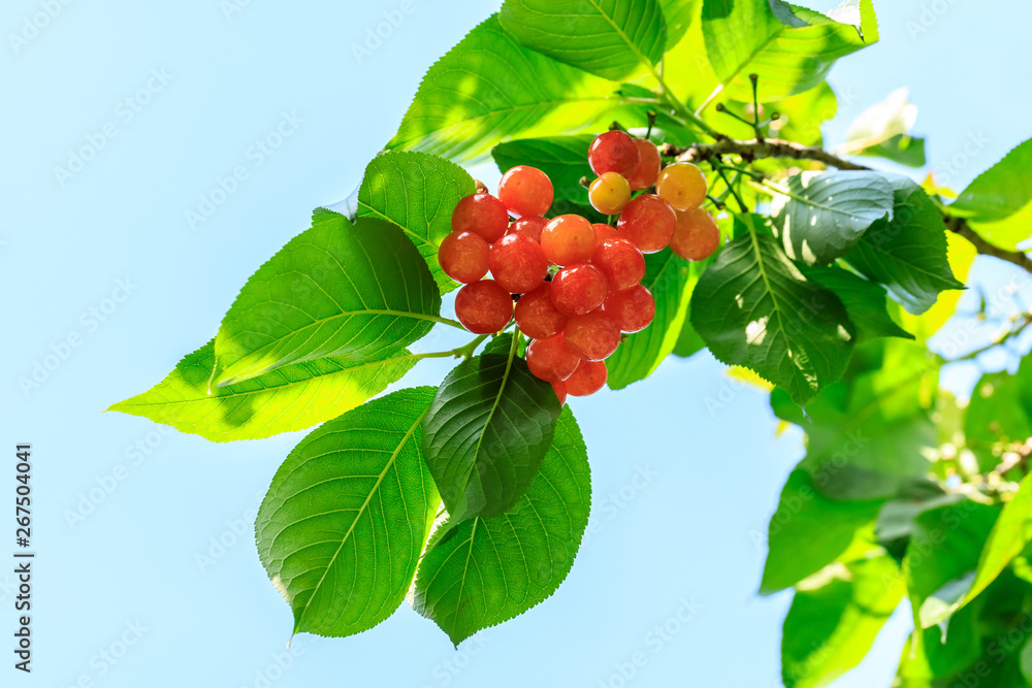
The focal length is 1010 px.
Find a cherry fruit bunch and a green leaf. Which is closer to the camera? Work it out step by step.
Cherry fruit bunch: at (574, 256), depth ≈ 26.0 cm
Green leaf: at (263, 396), depth ≈ 29.9 cm
Compare the depths: 26.0 < 29.9
Closer to the camera: cherry fruit bunch
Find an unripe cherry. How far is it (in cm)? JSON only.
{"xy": [518, 263], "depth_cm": 26.2}
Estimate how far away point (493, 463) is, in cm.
26.3
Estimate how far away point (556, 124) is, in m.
0.376
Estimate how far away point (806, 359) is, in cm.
33.0
